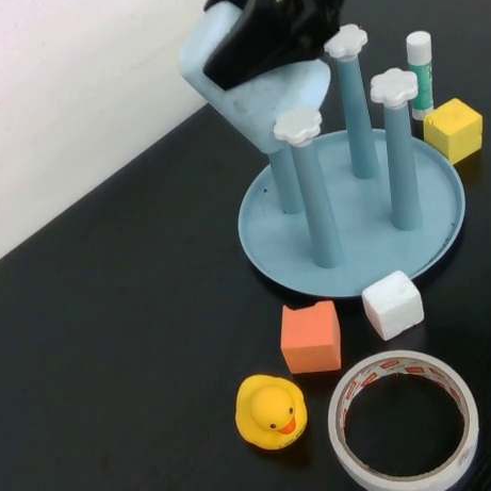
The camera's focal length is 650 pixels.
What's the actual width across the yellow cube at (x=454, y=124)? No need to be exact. 5 cm.
